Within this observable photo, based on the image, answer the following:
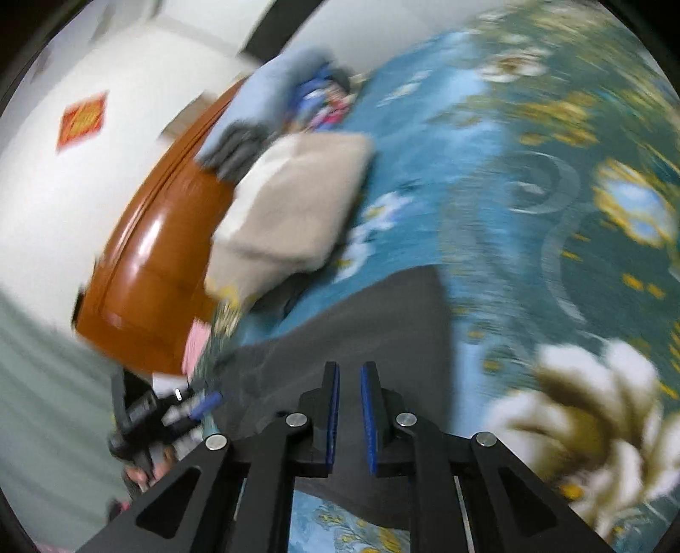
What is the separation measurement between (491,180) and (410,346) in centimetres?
19.0

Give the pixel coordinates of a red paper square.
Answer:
(82,120)

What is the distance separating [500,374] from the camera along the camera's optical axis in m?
0.144

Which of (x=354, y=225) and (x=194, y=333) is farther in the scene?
(x=194, y=333)

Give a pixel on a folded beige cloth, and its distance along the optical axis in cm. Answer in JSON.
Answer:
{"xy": [298, 200], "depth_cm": 37.8}

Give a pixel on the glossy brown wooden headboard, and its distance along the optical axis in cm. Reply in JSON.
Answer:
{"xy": [157, 264], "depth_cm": 86.2}

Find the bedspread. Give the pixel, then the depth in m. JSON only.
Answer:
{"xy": [510, 179], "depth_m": 0.196}

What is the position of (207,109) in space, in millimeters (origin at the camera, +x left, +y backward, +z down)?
(754, -998, -1047)

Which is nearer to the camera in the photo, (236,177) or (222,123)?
(222,123)

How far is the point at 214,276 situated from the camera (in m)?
0.431

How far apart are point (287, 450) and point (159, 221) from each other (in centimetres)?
116.6

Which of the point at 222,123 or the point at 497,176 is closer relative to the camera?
the point at 497,176

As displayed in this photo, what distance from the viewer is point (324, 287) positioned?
1.277 ft

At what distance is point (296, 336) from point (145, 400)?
217mm

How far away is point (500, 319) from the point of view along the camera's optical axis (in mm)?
161

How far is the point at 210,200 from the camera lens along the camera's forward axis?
986 mm

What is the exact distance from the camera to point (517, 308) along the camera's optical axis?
154 mm

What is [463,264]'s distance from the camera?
8.19 inches

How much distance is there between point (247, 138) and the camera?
761 millimetres

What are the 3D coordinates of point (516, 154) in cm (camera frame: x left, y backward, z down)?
(-17.8, -19.7, -15.2)

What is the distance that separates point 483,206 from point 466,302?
10.1 cm
